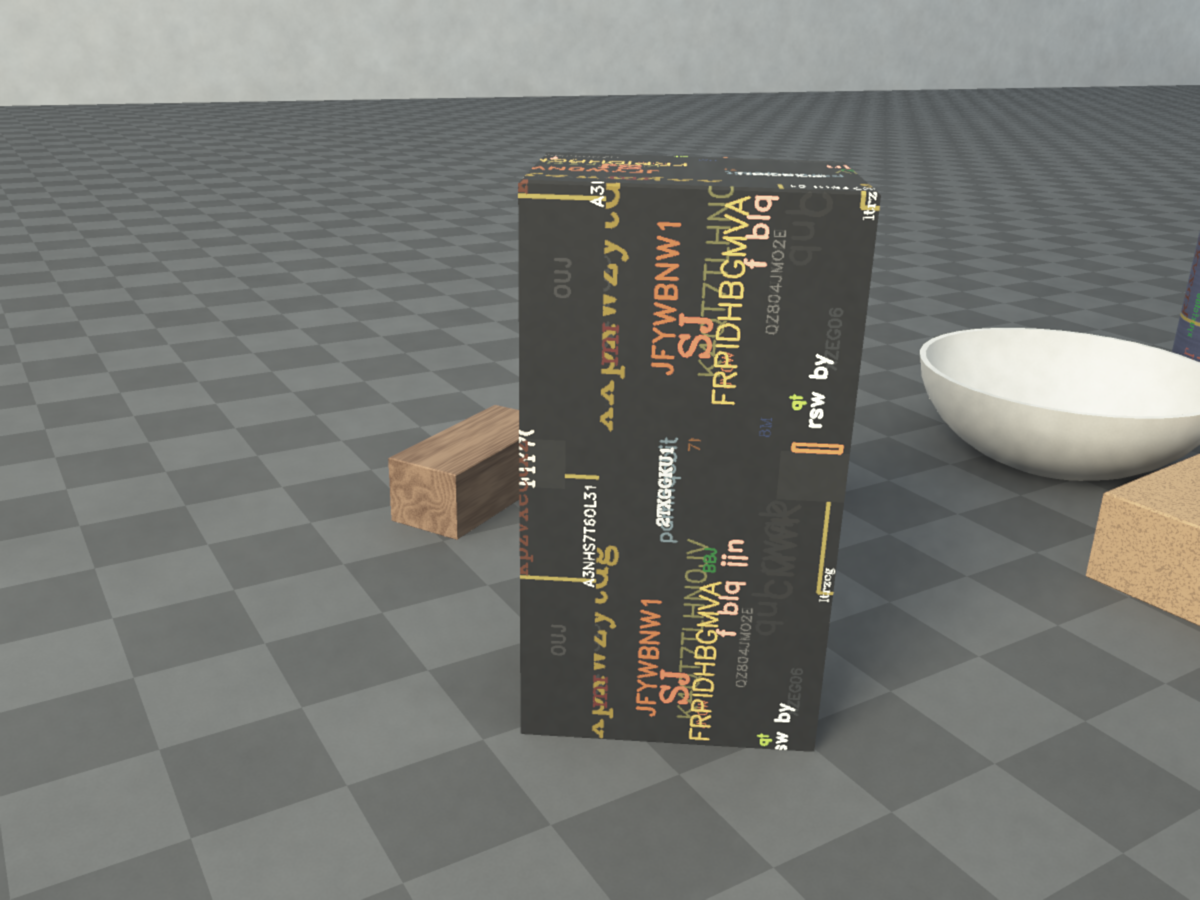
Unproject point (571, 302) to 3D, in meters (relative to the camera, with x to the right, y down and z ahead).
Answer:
(-0.008, -0.039, 0.288)

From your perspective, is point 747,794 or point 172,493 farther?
point 172,493

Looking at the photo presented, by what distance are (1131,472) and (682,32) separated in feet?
9.260

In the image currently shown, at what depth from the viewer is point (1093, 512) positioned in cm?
50.9

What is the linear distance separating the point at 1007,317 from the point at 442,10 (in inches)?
87.48

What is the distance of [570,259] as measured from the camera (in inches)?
11.17

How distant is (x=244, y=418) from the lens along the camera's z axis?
59.7 centimetres

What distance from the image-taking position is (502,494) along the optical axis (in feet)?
1.612

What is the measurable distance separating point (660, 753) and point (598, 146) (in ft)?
5.377

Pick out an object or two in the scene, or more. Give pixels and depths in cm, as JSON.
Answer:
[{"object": "box", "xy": [685, 440], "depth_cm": 30.1}]

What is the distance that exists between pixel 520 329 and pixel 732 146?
1707 mm

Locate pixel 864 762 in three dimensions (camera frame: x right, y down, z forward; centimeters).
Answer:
(8.2, 9.7, 33.3)

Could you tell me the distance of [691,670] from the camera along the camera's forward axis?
1.078 ft

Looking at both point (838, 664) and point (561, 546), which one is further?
point (838, 664)

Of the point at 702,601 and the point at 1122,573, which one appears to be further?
the point at 1122,573

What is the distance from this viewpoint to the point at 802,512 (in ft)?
1.006

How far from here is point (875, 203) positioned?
273 mm

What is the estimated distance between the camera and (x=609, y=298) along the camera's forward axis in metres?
0.287
